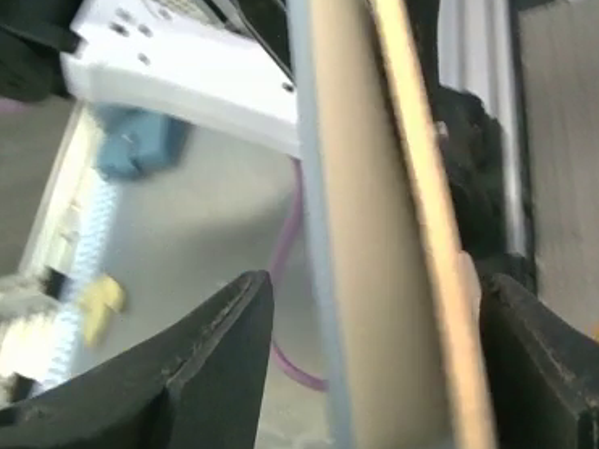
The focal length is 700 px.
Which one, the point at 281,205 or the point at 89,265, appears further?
the point at 89,265

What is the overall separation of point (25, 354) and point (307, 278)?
347mm

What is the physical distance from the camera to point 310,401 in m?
0.549

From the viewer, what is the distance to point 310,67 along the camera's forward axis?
0.353 feet

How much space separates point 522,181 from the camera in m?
0.528

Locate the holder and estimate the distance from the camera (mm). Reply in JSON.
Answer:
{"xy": [372, 209], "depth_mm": 106}

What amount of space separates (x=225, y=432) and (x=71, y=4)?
1.225ft

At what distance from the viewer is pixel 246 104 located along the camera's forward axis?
0.423m

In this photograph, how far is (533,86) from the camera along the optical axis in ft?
1.881

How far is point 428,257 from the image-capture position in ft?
0.354

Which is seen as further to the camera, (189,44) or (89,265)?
(89,265)

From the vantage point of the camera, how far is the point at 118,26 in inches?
16.68

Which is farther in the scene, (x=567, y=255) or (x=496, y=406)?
(x=567, y=255)

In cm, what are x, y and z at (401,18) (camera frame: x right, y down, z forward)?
(1.7, -3.4, 11.2)

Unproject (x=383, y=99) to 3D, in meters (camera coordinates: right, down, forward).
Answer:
(0.014, -0.020, 0.113)

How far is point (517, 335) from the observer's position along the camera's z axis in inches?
4.10

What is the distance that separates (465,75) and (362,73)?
1.767ft

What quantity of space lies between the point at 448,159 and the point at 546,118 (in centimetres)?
18.8
